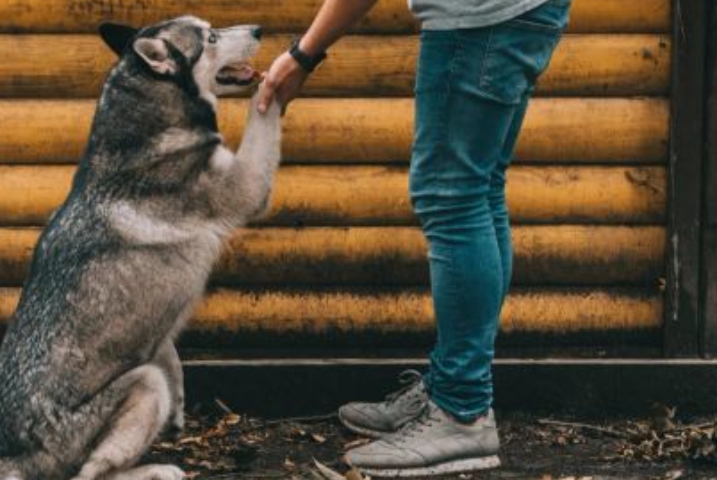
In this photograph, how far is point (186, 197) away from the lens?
4940mm

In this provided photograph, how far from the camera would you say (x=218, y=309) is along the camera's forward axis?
5559mm

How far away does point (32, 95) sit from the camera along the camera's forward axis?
5.40 metres

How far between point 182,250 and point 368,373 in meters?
0.94

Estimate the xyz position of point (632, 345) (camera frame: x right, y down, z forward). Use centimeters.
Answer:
(97, 37, 575)

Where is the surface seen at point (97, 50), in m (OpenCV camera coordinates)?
(-0.92, -0.66, 5.37)

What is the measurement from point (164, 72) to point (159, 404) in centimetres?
104

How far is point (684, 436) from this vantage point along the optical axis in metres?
5.32

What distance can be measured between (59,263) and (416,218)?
1398mm

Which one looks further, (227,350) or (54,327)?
(227,350)

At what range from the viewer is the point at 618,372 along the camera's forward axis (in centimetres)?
557

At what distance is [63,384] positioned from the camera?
4660mm

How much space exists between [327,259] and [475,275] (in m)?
0.96

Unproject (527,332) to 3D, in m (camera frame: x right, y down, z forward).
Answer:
(0.60, 0.33, 5.67)

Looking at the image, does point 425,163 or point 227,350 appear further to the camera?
point 227,350

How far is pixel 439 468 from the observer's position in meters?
4.91

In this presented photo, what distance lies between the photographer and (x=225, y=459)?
16.7ft

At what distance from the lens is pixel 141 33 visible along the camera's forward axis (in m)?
4.94

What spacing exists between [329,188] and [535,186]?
737mm

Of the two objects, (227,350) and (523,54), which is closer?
(523,54)

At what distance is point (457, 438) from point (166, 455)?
95 cm
